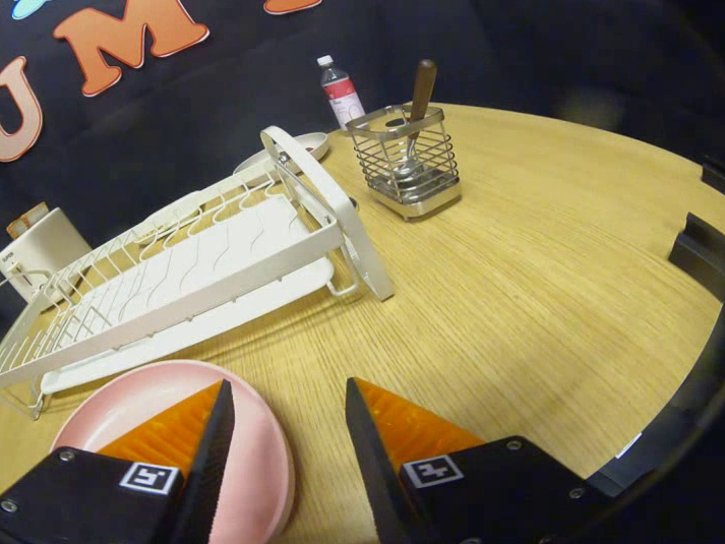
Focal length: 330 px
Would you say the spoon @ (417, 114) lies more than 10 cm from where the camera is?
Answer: yes
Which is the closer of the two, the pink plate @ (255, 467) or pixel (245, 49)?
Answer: the pink plate @ (255, 467)
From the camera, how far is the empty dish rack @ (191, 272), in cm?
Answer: about 34.6 cm
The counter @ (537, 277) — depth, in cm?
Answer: about 21.3 cm
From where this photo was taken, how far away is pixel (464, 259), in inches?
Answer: about 10.1 in
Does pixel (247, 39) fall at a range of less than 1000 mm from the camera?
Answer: yes
